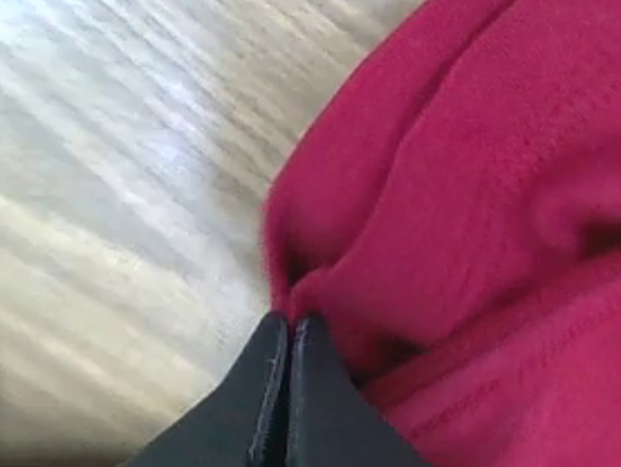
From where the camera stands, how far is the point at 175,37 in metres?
0.151

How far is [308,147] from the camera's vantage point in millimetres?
155

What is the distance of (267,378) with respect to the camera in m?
0.114

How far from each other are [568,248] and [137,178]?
80 mm

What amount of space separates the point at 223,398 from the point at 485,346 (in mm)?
70

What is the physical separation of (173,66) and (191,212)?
28mm

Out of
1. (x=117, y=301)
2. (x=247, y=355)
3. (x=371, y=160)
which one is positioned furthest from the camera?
(x=117, y=301)

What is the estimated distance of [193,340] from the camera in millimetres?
180

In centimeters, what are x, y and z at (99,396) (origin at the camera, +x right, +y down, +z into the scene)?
(-4.4, 3.4, 18.8)

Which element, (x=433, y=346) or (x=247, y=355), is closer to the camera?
(x=247, y=355)

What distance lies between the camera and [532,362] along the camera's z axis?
6.44 inches

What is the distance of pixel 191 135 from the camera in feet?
0.522

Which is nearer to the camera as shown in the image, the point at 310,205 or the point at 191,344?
the point at 310,205

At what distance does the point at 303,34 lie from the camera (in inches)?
5.88

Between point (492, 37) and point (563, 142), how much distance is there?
2.3 centimetres

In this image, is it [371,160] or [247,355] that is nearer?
[247,355]

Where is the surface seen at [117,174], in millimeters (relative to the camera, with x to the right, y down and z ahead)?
(-36, -11, 163)

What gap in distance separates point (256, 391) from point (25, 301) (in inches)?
3.37

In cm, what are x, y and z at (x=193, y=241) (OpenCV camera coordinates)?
(-2.2, 0.1, 16.9)

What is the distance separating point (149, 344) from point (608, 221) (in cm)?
9.3

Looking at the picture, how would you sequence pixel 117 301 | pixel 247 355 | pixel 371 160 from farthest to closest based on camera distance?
1. pixel 117 301
2. pixel 371 160
3. pixel 247 355

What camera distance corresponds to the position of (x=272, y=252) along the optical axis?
0.531ft

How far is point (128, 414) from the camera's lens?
18.9 centimetres
